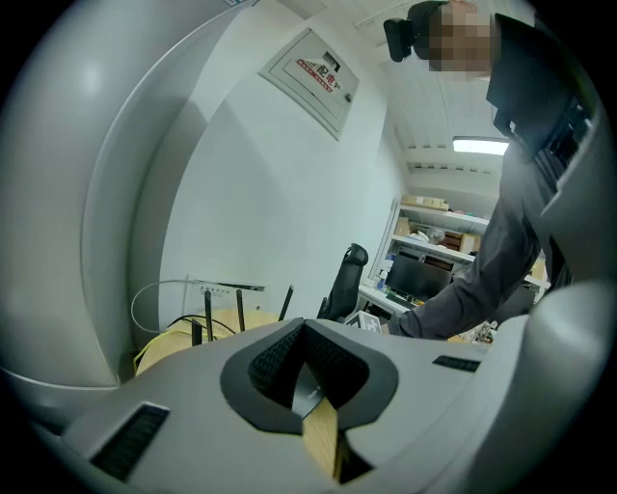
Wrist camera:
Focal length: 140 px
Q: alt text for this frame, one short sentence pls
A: Fisheye gripper view of a person leaning over in a cluttered room with white walls.
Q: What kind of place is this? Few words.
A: An indoor office or lab workspace
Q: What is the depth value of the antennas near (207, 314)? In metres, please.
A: Approximately 0.20 m.
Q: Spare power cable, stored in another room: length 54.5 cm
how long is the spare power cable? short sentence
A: The spare power cable is 54.5 cm long.
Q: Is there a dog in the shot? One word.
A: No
